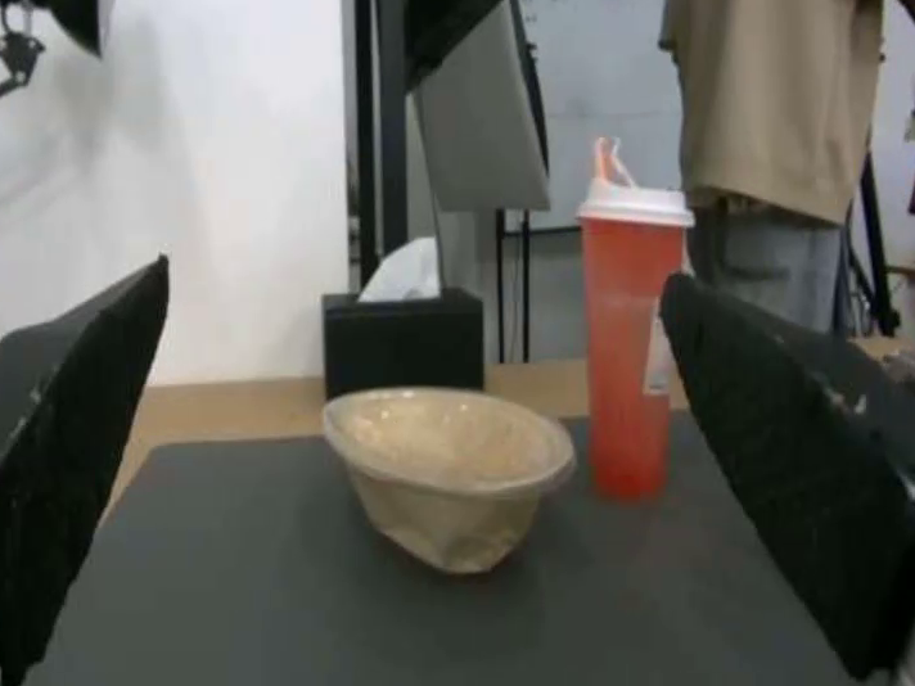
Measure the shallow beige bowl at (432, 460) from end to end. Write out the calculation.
Physical size ≈ 13.4 cm
Edges: (383, 532), (479, 394)
Size in pixels = √((479 - 383)² + (532 - 394)²) = 168 px
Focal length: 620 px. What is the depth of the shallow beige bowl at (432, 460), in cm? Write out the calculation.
Depth = focal length · physical size / size in pixels = 620 · 13.4 / 168 = 49.5 cm
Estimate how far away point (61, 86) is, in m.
0.862
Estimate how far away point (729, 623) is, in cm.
38.0
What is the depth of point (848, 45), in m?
1.207
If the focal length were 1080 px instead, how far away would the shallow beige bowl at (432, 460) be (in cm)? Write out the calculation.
Depth = focal length · physical size / size in pixels = 1080 · 13.4 / 168 = 86.1 cm
